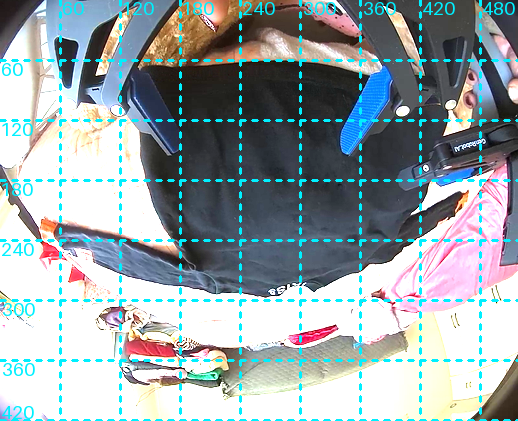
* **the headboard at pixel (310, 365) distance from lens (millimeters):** 1565
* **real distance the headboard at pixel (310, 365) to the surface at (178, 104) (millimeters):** 2337
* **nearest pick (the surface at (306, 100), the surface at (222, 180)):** surface at (306, 100)
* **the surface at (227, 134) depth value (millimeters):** 189
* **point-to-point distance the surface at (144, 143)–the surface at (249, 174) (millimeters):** 119
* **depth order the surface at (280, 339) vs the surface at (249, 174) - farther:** surface at (280, 339)
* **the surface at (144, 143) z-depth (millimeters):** 167
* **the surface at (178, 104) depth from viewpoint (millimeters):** 168
